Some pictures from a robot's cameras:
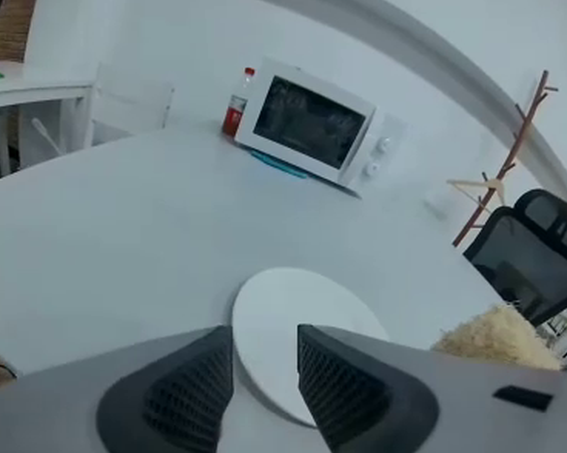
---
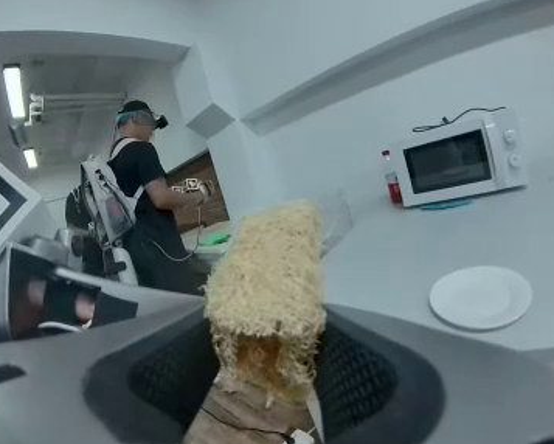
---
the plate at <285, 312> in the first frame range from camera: 0.188 metres
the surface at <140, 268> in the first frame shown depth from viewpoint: 0.164 metres
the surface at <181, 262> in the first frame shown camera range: 0.190 metres
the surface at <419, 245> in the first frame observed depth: 0.549 metres
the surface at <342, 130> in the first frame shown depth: 0.583 metres
